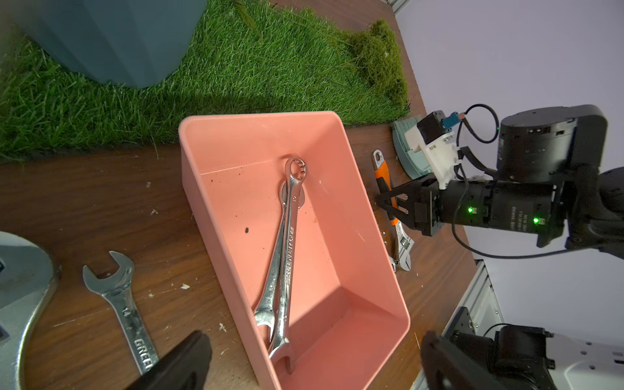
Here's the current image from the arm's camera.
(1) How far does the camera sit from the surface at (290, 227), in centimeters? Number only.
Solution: 26.6
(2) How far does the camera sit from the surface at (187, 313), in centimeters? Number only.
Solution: 19.4
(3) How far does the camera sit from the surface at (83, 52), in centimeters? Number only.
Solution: 14.6
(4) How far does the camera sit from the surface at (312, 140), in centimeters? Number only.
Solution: 27.3
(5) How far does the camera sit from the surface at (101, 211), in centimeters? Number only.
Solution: 17.3
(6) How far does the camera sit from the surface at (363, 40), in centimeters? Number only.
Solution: 37.3
